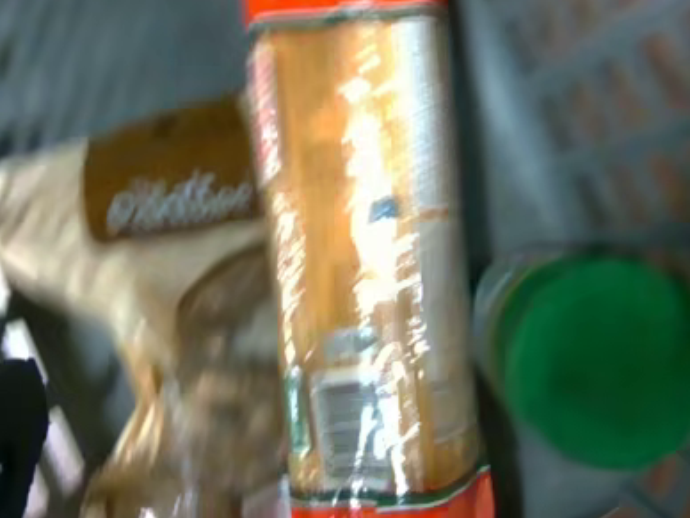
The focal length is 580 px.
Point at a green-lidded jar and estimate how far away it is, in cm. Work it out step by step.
Location: (594, 337)
Opposite edges: (588, 464), (602, 256)
Size in pixels = sqrt((602 - 588)^2 + (464 - 256)^2) = 208 px
Actual size: about 6.0 cm
Distance = focal length * actual size / size in pixels = 580 * 6.0 / 208 = 16.7 cm
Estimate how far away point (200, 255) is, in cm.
22.0
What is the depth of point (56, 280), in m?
0.222
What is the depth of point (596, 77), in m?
0.212
